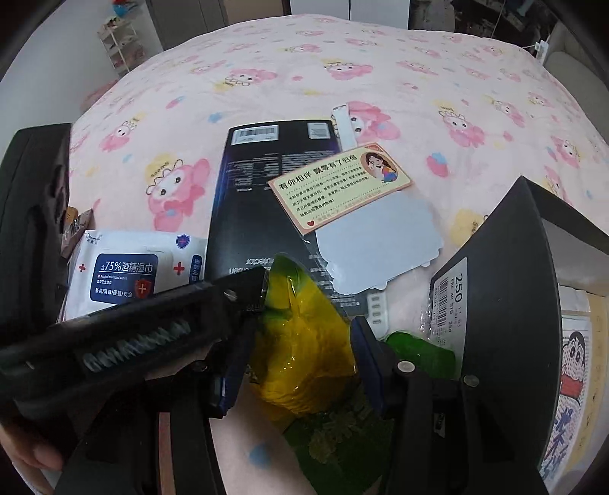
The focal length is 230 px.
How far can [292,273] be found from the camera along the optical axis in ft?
0.37

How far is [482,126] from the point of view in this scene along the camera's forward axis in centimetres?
21.5

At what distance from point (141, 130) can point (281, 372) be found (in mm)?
372

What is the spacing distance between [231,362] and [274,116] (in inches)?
9.61

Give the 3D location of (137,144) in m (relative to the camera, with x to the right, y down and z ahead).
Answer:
(-0.229, -0.160, 0.237)

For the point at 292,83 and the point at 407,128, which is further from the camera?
the point at 292,83

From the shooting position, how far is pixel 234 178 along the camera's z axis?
0.556 feet

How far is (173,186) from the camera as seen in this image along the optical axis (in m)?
0.20

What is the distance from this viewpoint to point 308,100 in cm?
23.5

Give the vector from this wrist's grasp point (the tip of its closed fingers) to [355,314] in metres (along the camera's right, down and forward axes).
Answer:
(0.031, -0.004, 0.006)

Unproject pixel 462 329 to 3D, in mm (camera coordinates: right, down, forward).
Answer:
(83, 36, 96)

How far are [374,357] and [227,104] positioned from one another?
1.019 feet

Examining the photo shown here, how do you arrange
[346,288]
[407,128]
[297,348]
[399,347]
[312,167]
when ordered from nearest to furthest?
[297,348] < [399,347] < [346,288] < [312,167] < [407,128]

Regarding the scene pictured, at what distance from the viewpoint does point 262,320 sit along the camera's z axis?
0.10 metres

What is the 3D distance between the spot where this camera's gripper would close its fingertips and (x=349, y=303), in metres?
0.03

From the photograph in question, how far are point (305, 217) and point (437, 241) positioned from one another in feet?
0.32

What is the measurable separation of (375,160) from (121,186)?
280 mm

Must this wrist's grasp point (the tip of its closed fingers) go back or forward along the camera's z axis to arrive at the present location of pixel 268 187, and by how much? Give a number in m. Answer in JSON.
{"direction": "forward", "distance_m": 0.036}

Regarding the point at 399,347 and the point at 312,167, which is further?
the point at 312,167

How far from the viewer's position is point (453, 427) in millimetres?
48

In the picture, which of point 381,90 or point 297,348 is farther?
point 381,90

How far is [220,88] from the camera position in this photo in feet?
0.85

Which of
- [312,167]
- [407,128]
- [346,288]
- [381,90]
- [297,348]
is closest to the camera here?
[297,348]

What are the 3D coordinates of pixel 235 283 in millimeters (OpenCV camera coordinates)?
(-29, 11, 100)

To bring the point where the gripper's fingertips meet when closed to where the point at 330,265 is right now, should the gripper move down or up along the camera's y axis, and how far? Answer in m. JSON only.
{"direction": "up", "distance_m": 0.033}

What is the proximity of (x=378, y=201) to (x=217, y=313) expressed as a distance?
5.36 inches

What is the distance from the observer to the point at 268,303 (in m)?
0.11
